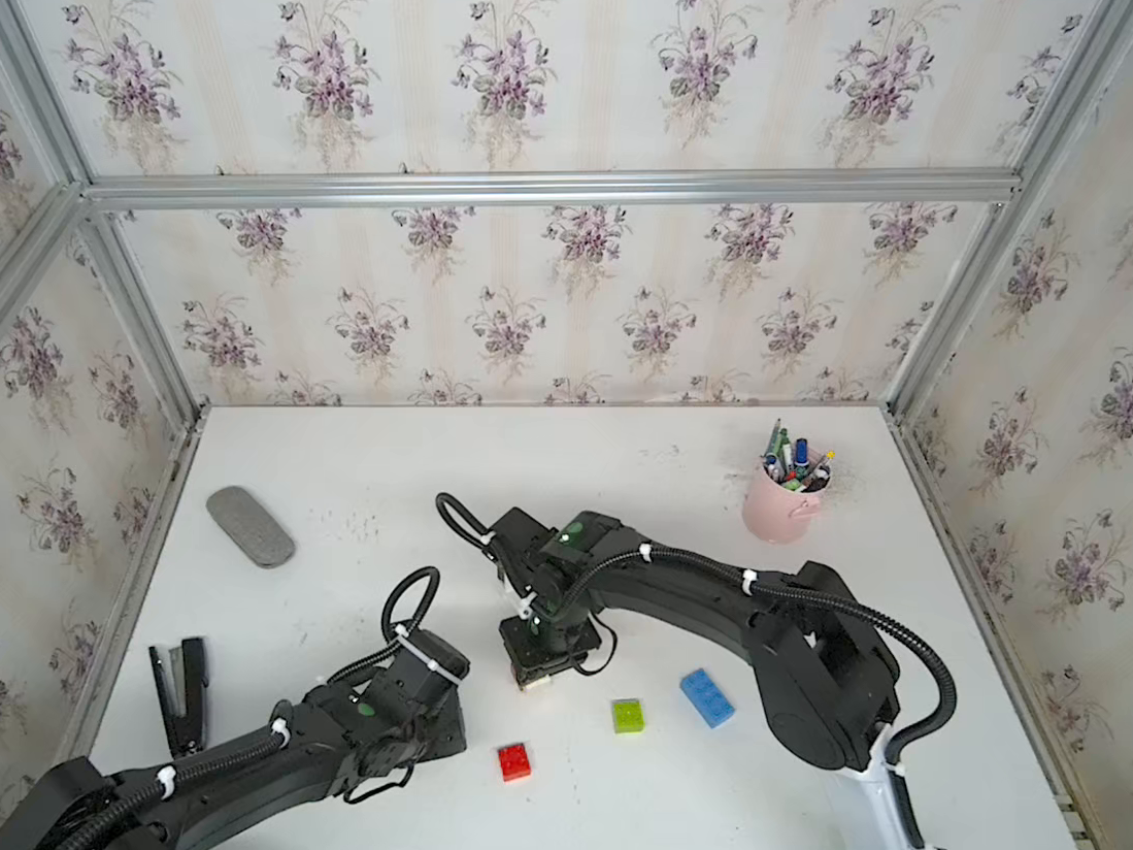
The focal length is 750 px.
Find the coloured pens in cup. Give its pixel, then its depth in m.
(788, 461), 1.027 m
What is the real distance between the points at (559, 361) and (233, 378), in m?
0.52
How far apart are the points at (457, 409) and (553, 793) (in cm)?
63.5
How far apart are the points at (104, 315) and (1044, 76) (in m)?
1.23
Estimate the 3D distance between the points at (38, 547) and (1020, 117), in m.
1.30
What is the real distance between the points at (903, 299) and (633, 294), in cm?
40.5
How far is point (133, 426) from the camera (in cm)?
110.7
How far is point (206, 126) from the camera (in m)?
0.91
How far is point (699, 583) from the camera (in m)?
0.60
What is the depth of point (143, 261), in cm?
104.9
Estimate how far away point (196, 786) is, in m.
0.48
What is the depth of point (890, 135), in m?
0.94
